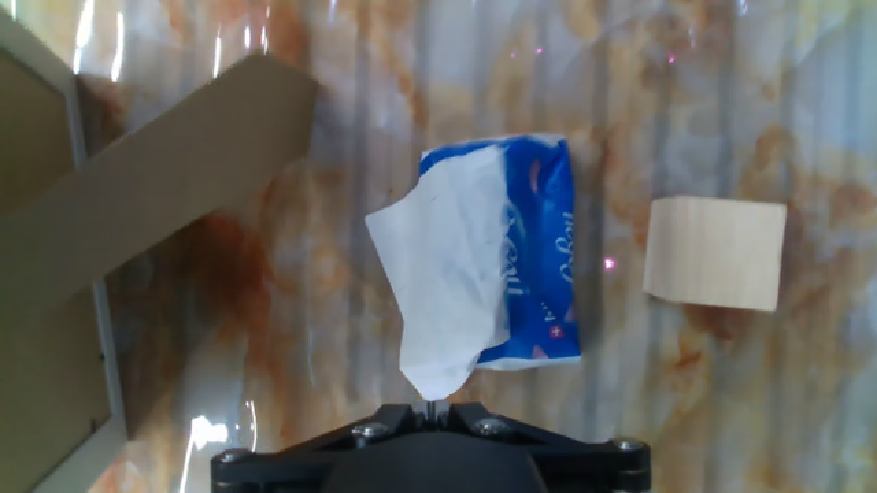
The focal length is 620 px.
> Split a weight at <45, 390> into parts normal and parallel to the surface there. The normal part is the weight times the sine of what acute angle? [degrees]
Roughly 15°
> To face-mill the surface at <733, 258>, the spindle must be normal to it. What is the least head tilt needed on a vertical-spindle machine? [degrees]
Roughly 1°
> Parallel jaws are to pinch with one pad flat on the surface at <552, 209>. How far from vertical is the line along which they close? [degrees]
Roughly 7°
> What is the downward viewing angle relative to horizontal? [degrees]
Roughly 87°
